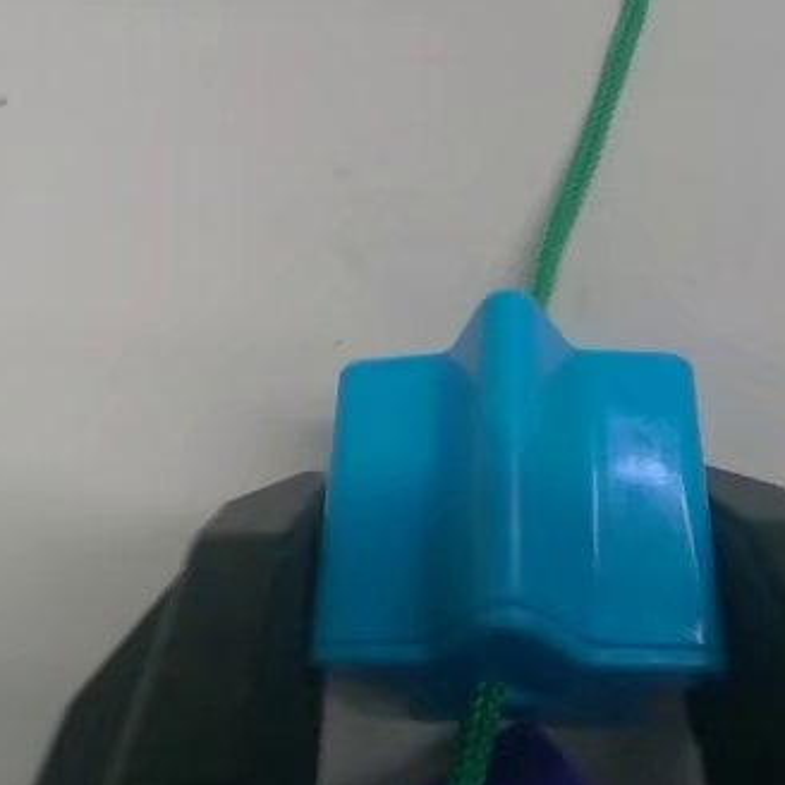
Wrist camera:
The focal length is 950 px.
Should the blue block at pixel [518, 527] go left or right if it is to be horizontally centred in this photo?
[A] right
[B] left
[B]
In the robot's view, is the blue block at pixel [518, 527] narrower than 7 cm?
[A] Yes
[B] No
[A]
